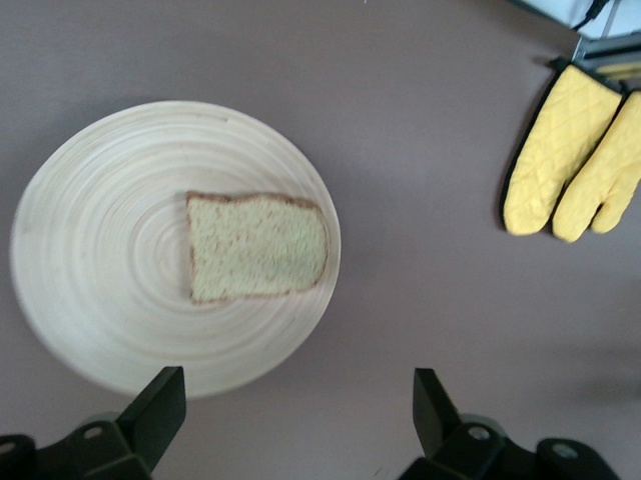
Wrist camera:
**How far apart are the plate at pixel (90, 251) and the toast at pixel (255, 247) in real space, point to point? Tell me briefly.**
Close to 156 mm.

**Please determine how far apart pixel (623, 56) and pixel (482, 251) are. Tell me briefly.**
I get 291 mm.

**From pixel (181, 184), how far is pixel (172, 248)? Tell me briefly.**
~67 mm

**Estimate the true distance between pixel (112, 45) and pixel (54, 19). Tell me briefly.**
Around 43 mm.

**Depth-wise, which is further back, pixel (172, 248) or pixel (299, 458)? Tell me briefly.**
Looks like pixel (299, 458).

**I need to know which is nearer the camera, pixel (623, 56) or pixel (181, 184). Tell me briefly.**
Pixel (181, 184), by the look of it.

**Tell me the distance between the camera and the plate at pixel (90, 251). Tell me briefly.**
367 mm from the camera.

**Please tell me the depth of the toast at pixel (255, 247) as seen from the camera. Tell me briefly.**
Somewhere near 402 mm.

